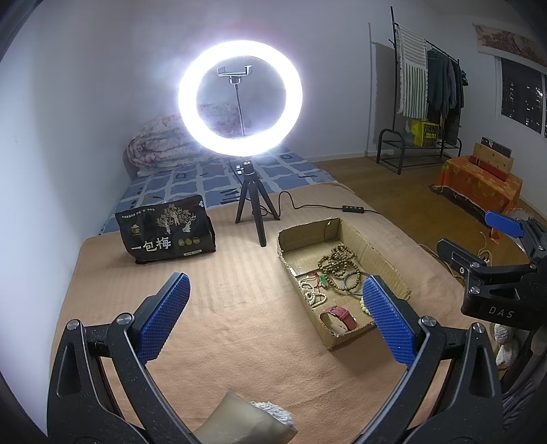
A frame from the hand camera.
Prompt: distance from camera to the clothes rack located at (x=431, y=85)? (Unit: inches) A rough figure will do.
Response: About 56 inches

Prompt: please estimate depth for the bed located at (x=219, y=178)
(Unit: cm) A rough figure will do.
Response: About 95 centimetres

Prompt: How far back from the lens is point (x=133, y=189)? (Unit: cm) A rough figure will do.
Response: About 93 centimetres

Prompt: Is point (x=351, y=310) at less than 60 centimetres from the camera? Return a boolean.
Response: True

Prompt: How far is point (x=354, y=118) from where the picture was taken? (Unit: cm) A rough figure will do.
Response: About 187 centimetres

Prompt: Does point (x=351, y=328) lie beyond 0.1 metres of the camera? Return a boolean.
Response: True

